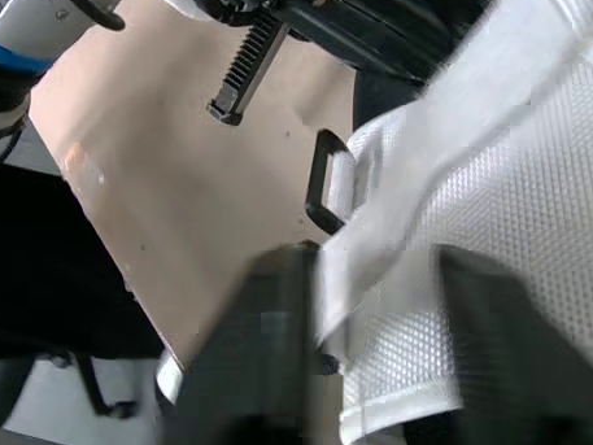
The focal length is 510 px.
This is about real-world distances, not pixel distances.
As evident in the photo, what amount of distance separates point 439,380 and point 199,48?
266mm

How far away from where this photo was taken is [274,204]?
0.819ft

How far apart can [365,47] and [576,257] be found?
0.269 feet

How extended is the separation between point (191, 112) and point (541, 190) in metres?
0.24

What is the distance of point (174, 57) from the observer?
318 millimetres

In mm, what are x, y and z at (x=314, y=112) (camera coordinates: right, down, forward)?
(9, -53, 246)

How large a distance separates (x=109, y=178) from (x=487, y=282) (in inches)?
11.80

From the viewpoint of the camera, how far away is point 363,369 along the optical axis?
0.335ft

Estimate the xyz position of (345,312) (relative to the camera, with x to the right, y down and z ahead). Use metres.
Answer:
(0.010, 0.017, 0.099)

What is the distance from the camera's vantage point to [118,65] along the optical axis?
35.3 centimetres

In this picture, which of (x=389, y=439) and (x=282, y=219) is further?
(x=282, y=219)

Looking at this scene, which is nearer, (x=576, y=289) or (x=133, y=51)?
(x=576, y=289)

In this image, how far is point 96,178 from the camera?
1.129 feet

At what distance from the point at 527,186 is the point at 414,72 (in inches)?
2.07

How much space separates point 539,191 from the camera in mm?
101

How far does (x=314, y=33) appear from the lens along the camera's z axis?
0.496 ft

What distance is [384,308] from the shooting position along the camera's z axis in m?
0.10

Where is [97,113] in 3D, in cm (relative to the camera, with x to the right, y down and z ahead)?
(-13.7, -7.5, 35.7)

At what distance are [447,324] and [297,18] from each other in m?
0.11

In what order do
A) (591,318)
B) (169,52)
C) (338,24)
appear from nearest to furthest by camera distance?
(591,318)
(338,24)
(169,52)

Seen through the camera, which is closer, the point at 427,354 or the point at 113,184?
the point at 427,354

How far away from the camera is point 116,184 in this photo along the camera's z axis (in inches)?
13.02

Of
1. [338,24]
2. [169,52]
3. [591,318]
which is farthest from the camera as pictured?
[169,52]
